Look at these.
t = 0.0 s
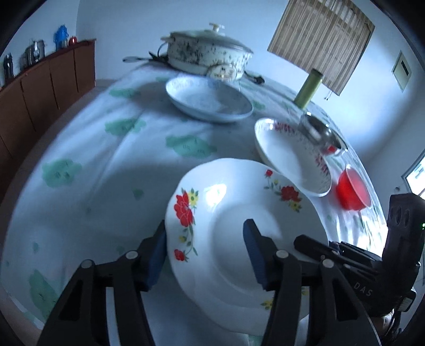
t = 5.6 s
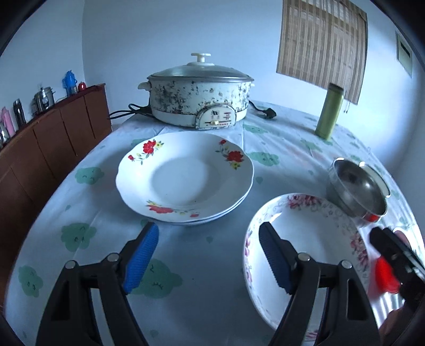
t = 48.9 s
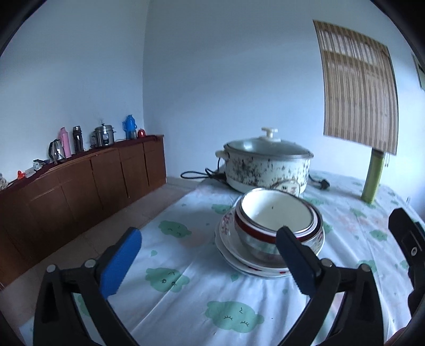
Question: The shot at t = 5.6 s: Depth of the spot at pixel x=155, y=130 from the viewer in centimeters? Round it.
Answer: 35 centimeters

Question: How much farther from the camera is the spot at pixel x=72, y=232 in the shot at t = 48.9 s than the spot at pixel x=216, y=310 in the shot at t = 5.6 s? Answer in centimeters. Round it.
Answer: 112 centimeters

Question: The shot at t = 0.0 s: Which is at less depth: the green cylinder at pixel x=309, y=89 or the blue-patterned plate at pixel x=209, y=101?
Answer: the blue-patterned plate

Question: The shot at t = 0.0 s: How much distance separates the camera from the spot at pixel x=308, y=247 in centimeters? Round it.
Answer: 14 centimeters

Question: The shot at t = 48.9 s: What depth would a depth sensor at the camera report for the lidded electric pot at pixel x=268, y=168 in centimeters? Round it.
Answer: 37 centimeters

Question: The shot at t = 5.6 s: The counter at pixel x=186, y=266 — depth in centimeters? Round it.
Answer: 14 centimeters

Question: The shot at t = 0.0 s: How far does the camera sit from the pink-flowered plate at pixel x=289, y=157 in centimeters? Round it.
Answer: 28 centimeters

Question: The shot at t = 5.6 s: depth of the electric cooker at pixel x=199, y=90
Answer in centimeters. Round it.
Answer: 29 centimeters

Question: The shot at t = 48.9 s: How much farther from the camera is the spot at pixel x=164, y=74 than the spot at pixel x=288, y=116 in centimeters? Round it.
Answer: 46 centimeters

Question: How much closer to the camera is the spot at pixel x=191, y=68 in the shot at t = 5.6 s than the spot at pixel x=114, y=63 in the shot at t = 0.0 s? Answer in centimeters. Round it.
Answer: 111 centimeters

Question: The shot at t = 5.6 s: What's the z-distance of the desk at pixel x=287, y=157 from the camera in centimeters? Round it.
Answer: 30 centimeters

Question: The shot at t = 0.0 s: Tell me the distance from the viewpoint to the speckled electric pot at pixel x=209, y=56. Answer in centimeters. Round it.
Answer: 34 centimeters

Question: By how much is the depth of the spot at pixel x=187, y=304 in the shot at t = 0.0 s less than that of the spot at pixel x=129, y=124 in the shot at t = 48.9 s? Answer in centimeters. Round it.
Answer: 198 centimeters

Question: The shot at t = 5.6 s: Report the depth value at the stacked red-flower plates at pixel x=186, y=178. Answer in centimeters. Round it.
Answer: 23 centimeters

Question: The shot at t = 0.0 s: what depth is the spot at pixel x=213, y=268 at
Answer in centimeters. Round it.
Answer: 13 centimeters

